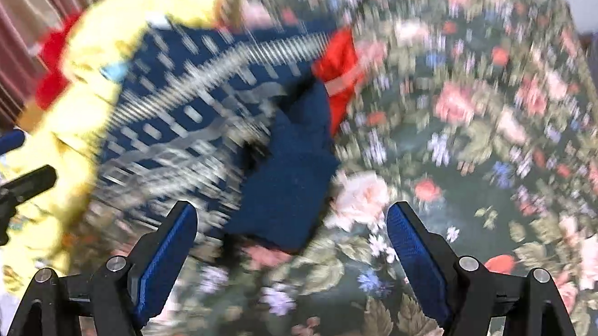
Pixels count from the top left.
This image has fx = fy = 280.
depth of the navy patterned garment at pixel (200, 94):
21.9 cm
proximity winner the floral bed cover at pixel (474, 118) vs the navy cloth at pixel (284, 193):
the navy cloth
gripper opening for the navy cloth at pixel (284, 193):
4.7 cm
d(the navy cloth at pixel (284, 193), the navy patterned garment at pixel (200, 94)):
10.5 cm
